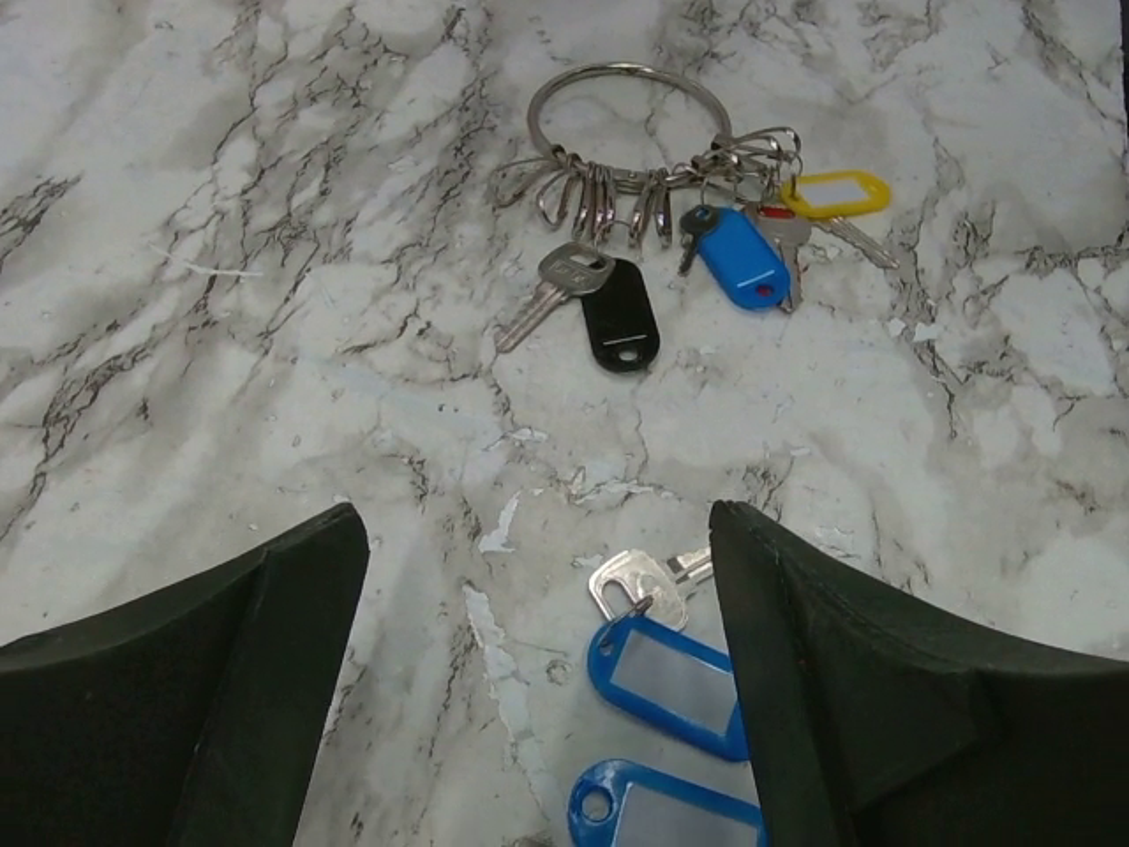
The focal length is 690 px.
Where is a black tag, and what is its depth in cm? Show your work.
Pixel: (618, 313)
Edge pixels: (586, 325), (649, 309)
Size in the image = √((649 − 586)² + (325 − 309)²) = 65 px
Real size ≈ 2.1 cm
Distance = focal length × real size / size in the image = 690 × 2.1 / 65 = 22.3 cm
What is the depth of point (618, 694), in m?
0.164
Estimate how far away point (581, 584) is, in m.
0.181
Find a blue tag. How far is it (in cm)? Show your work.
Pixel: (653, 671)
Edge pixels: (656, 728), (696, 643)
Size in the image = √((696 − 656)² + (728 − 643)²) = 94 px
Real size ≈ 2.2 cm
Distance = focal length × real size / size in the image = 690 × 2.2 / 94 = 16.1 cm
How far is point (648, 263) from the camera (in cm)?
24.5
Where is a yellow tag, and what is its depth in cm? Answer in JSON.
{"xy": [840, 193], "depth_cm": 26.9}
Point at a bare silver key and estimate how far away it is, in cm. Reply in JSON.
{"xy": [574, 272], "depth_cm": 23.5}
